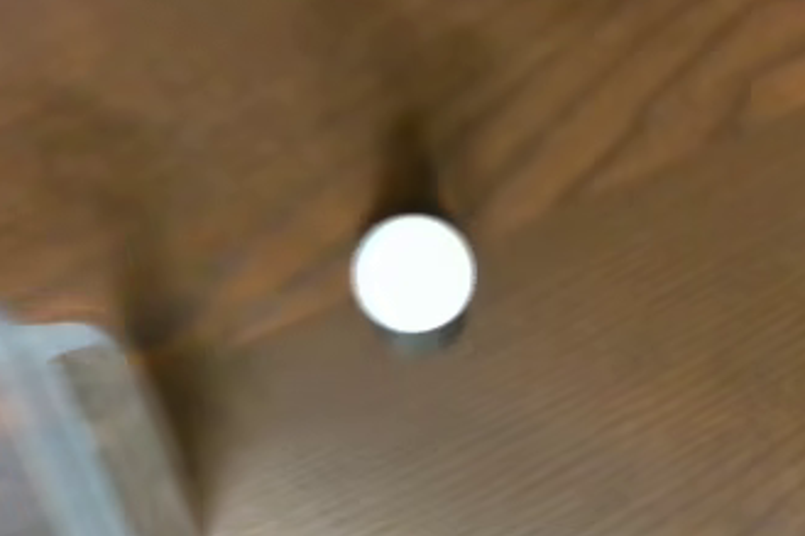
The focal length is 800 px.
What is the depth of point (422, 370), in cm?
31.2
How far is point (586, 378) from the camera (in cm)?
31.4
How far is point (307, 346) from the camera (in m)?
0.311
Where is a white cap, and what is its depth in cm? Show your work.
Position in the image: (414, 263)
Opposite edges: (353, 274), (475, 274)
Apparent span = 475 - 353 = 122 px
Actual span ≈ 3.1 cm
Distance from the camera = focal length × actual span / apparent span = 800 × 3.1 / 122 = 20.3 cm
